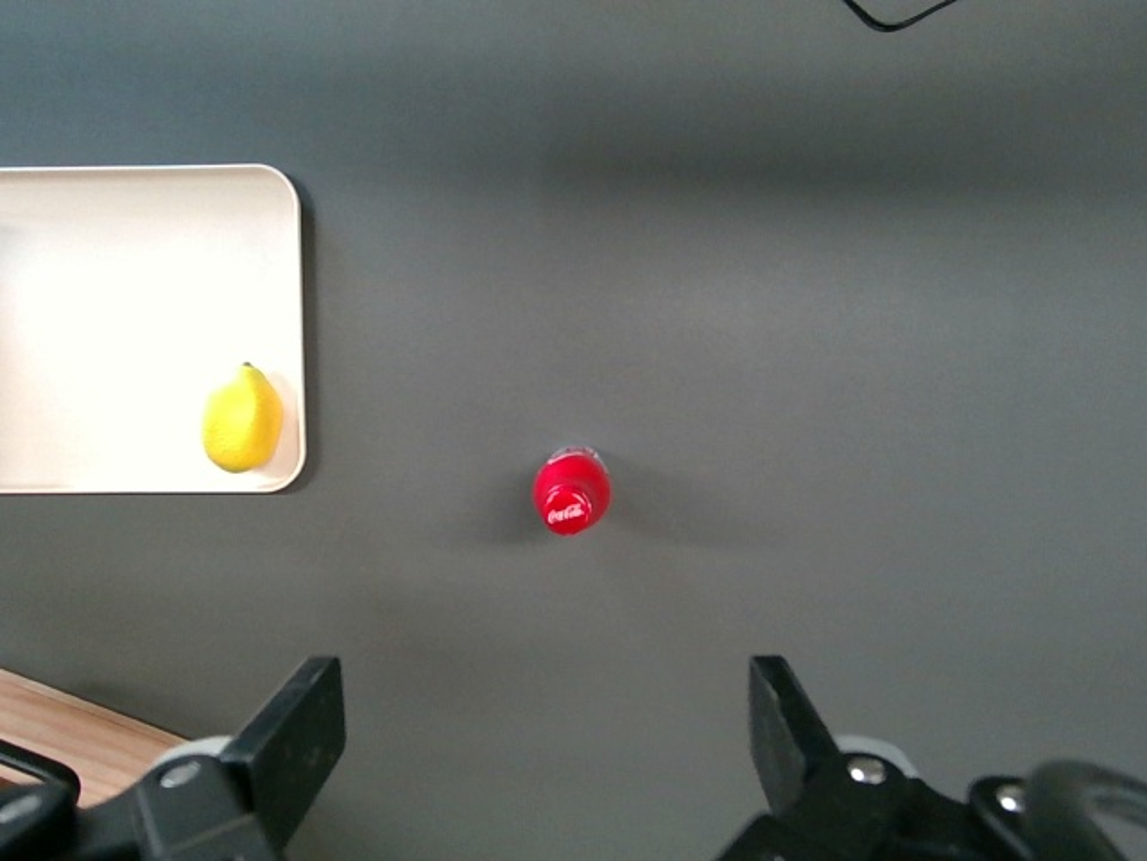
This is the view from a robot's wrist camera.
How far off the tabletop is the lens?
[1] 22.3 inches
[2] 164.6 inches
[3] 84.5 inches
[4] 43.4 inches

[1] 22.3 inches

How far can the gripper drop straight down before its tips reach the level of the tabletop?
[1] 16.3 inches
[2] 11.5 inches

[1] 16.3 inches

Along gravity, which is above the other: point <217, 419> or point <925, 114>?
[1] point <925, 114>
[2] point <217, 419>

[2] point <217, 419>

